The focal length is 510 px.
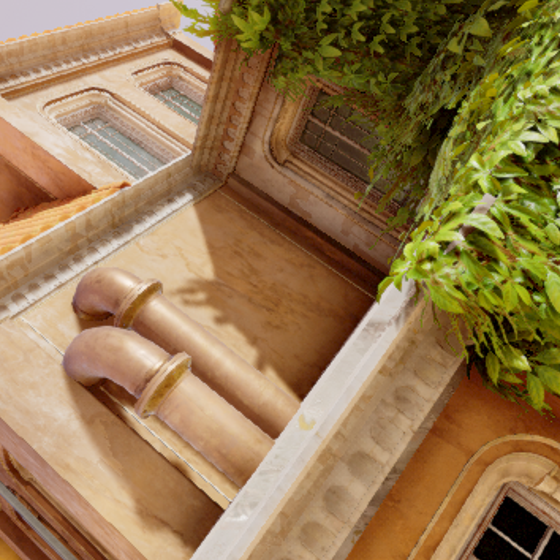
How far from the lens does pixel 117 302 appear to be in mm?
5588

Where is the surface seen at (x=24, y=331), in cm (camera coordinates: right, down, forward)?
(-305, 60, 577)

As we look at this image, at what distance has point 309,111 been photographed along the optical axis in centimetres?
784

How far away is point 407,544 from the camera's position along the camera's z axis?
3.14m

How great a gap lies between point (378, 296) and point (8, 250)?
15.5 feet

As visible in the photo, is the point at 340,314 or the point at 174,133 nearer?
the point at 340,314

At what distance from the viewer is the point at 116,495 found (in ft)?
15.8

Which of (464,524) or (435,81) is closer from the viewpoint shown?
(464,524)

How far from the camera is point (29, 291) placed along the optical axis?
605cm

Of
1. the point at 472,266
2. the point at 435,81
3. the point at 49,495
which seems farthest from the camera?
the point at 49,495

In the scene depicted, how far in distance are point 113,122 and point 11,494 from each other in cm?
672

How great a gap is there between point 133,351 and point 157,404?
55cm

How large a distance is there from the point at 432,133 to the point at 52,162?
18.2ft

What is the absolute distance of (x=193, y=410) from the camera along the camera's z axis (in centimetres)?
459

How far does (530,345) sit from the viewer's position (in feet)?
10.4

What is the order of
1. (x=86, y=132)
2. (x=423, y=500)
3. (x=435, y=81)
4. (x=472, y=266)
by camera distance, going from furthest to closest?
(x=86, y=132) > (x=435, y=81) > (x=423, y=500) > (x=472, y=266)

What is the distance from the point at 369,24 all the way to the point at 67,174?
4834mm

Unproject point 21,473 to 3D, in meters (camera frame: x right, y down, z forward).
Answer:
(-3.73, 2.77, 7.01)

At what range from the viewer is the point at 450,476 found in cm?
326

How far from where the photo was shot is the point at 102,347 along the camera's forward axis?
4861 mm

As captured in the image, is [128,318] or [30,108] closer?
[128,318]

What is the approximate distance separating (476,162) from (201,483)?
13.6ft

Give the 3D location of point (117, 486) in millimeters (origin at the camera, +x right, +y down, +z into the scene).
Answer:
(-1607, 2014, 4882)
